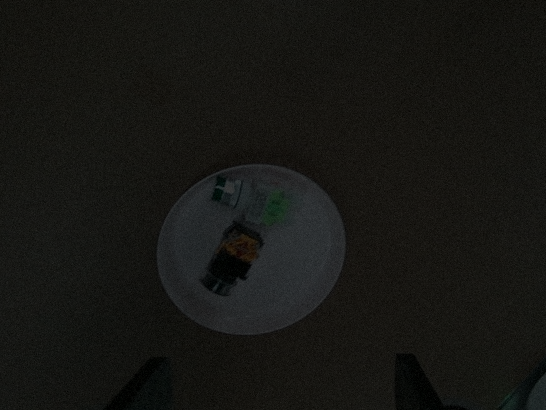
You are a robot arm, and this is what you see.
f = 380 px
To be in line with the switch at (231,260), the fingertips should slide 2.5 inches to the left.
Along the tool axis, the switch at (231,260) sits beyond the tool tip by 7.7 inches.
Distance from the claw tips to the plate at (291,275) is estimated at 9.8 inches.
